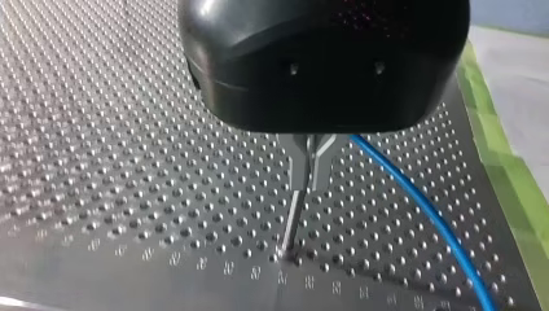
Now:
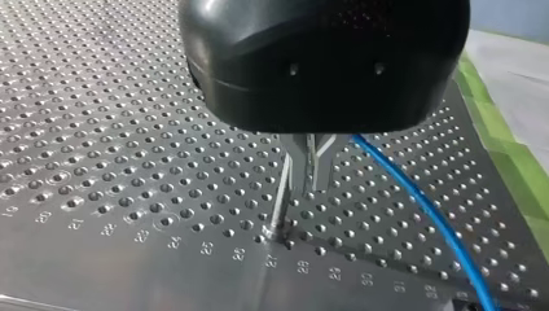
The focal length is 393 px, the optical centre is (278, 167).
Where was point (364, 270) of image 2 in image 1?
[362, 284]
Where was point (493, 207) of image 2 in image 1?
[484, 222]
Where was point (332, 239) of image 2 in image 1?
[335, 256]
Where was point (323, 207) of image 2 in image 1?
[328, 227]
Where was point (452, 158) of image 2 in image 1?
[449, 174]
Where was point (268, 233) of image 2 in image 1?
[280, 252]
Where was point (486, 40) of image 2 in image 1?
[495, 40]
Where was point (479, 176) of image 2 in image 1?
[473, 191]
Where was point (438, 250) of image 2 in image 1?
[428, 264]
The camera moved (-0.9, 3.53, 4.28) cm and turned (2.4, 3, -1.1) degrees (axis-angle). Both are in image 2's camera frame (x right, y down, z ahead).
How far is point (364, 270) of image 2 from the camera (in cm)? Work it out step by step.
In image 1: (362, 284)
Lens distortion: small
With the camera's turn undone = (362, 284) rotated by (-2.4, -3, 1.1) degrees = (339, 302)
Disparity in y = 302 − 270 = 32 px
Pixels from centre = 302 − 167 = 135 px
Depth = (focal length × move down − pixels from centre × move ahead) / disparity = (393 × 3.53 − 135 × 4.28) / 32 = (1387.29 − 577.8) / 32 = 809.49 / 32 = 25.3 cm
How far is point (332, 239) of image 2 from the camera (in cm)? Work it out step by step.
In image 1: (335, 256)
Lens distortion: small
With the camera's turn undone = (335, 256) rotated by (-2.4, -3, 1.1) degrees = (313, 274)
Disparity in y = 274 − 239 = 35 px
Pixels from centre = 274 − 167 = 107 px
Depth = (focal length × move down − pixels from centre × move ahead) / disparity = (393 × 3.53 − 107 × 4.28) / 35 = (1387.29 − 457.96) / 35 = 929.33 / 35 = 26.6 cm
